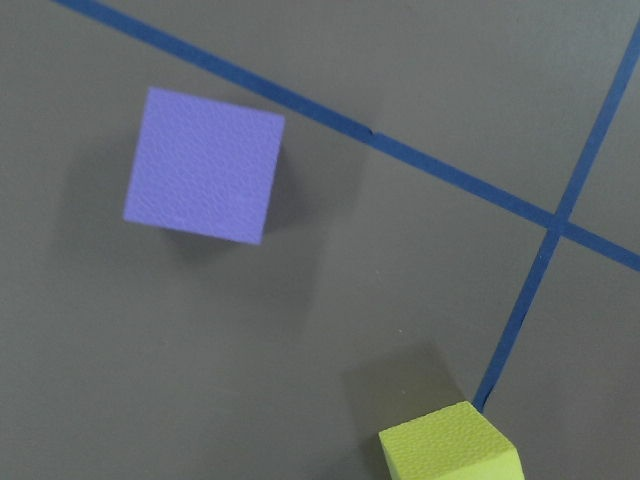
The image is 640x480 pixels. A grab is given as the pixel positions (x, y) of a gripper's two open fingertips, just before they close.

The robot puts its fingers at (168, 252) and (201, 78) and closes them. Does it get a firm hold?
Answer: Yes

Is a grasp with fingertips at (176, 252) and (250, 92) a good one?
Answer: Yes

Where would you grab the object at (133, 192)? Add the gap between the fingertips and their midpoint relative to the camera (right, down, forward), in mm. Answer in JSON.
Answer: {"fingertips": [[128, 154], [292, 189]], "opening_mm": 83, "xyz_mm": [-55, -35, 236]}

